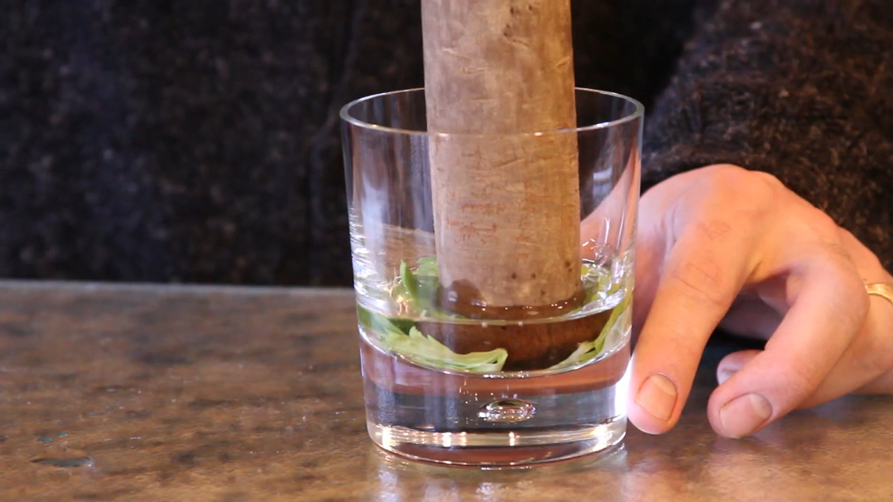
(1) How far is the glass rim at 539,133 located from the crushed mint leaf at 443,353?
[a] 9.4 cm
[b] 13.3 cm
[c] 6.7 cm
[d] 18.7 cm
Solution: c
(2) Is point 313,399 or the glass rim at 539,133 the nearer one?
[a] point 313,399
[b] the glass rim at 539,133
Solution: b
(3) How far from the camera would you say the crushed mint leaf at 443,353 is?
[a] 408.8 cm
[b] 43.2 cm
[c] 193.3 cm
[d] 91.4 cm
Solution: b
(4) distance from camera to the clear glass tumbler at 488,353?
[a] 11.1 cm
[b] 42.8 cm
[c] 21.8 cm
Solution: b
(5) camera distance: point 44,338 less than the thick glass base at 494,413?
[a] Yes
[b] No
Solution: b
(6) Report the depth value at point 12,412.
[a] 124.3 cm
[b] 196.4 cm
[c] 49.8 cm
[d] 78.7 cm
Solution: c
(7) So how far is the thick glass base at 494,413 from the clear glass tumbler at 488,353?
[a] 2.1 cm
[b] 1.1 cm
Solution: a
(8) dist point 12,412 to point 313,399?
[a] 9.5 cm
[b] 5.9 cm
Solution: a
